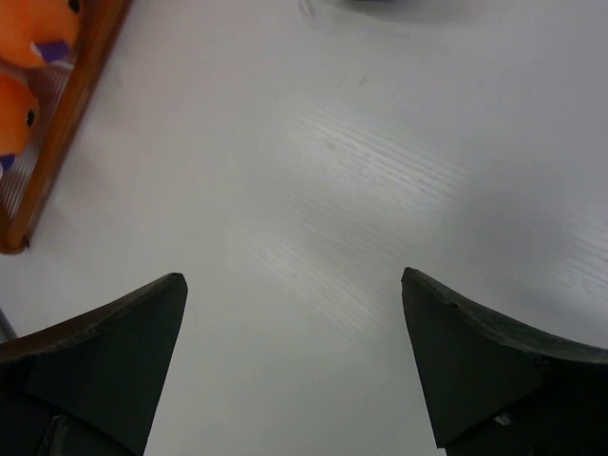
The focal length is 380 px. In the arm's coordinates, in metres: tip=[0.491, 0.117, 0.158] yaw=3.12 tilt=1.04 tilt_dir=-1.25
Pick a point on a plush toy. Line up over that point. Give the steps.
Plush toy: pixel (39, 28)
Going straight down, the gripper lands at: (392, 269)
Gap right in the picture ≈ -0.317 m
Gap up in the picture ≈ 0.234 m
Picture right, in the arm's axes = (cos(yaw), sin(yaw)) = (cos(3.12), sin(3.12)) = (-1.000, 0.022)
Picture up, in the arm's axes = (-sin(yaw), cos(yaw)) = (-0.022, -1.000)
Move = gap right × picture right + gap up × picture up = -0.317 × (-1.000, 0.022) + 0.234 × (-0.022, -1.000) = (0.312, -0.241) m
New position = tip + move = (0.491, 0.117) + (0.312, -0.241) = (0.803, -0.124) m
Distance to move = √(0.312² + (-0.241)²) = 0.394 m
Lined up to begin with (within 0.02 m)? 0.394 ≥ 0.02, so no
